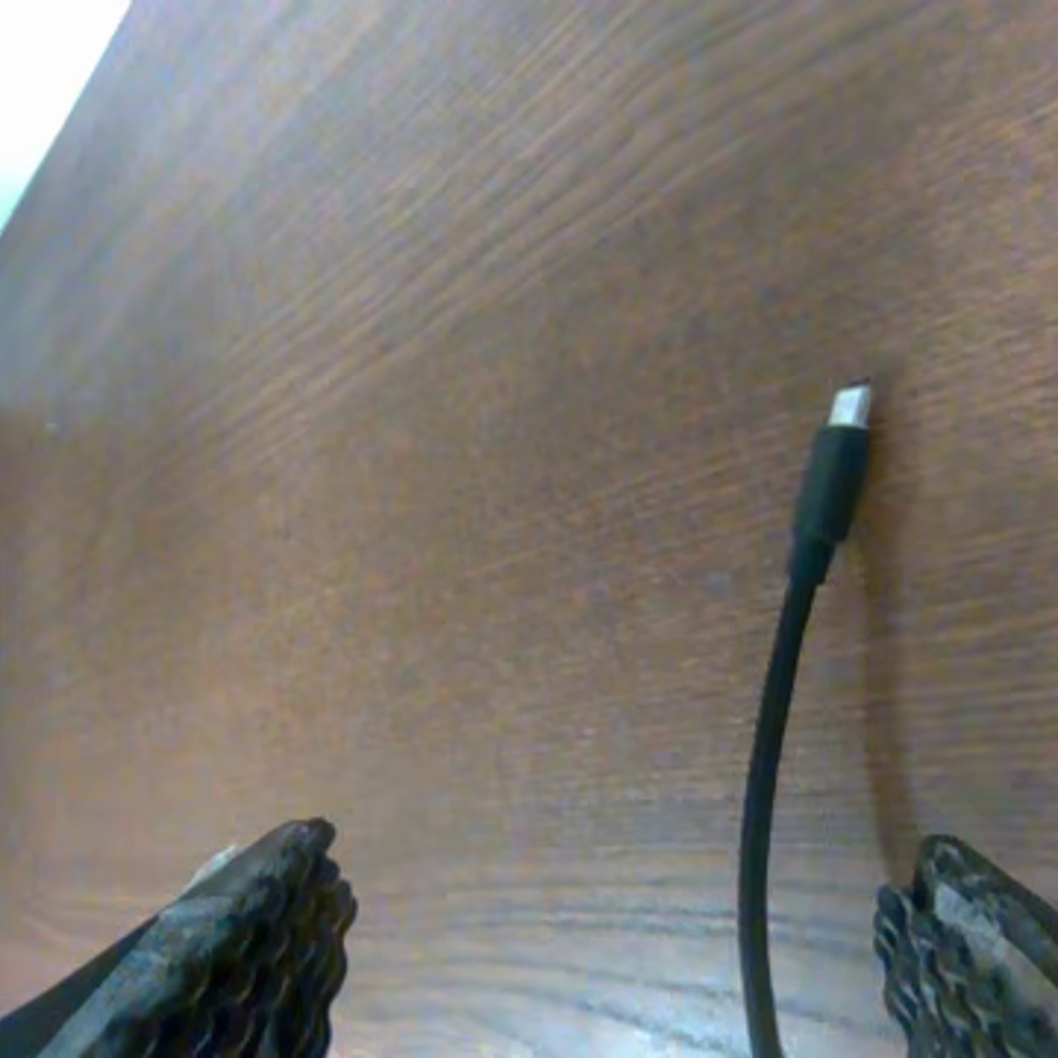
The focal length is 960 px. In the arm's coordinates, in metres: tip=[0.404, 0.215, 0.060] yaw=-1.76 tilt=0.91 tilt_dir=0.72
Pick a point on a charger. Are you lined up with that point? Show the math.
Charger: pixel (783, 706)
Going straight down, the gripper lands at: (953, 784)
Offset right in the picture ≈ -0.026 m
Offset up in the picture ≈ 0.010 m
Picture right, in the arm's axes = (cos(yaw), sin(yaw)) = (cos(-1.76), sin(-1.76)) = (-0.188, -0.982)
Picture up, in the arm's axes = (-sin(yaw), cos(yaw)) = (0.982, -0.188)
Move = offset right * picture right + offset up * picture up = -0.026 * (-0.188, -0.982) + 0.010 * (0.982, -0.188) = (0.015, 0.024) m
Goal = tip + move = (0.404, 0.215) + (0.015, 0.024) = (0.419, 0.239) m
Length of the move = sqrt(0.015^2 + 0.024^2) = 0.028 m
Lined up (within 0.02 m)? 0.028 >= 0.02, so no
